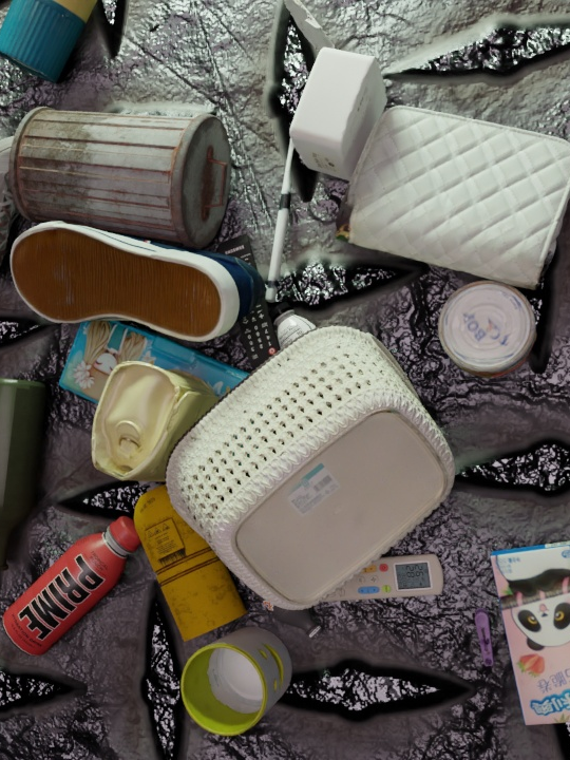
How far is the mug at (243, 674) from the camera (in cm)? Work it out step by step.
Edge pixels: (181, 681), (290, 681)
Real size ≈ 10.5 cm
Apparent size = 290 - 181 = 109 px
Focal length ≈ 970 px
Distance from the camera = focal length * real size / apparent size = 970 * 10.5 / 109 = 93.4 cm
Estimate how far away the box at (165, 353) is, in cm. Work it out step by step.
Edge pixels: (76, 331), (237, 385)
Real size ≈ 17.8 cm
Apparent size = sqrt((237 - 76)^2 + (385 - 331)^2) = 170 px
Distance from the camera = focal length * real size / apparent size = 970 * 17.8 / 170 = 101.6 cm
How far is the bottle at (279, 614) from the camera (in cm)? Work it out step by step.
Edge pixels: (236, 587), (322, 627)
Real size ≈ 9.3 cm
Apparent size = sqrt((322 - 236)^2 + (627 - 587)^2) = 95 px
Distance from the camera = focal length * real size / apparent size = 970 * 9.3 / 95 = 95.0 cm
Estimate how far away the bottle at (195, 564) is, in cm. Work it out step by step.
Edge pixels: (154, 487), (216, 629)
Real size ≈ 15.7 cm
Apparent size = sqrt((216 - 154)^2 + (629 - 487)^2) = 155 px
Distance from the camera = focal length * real size / apparent size = 970 * 15.7 / 155 = 98.3 cm
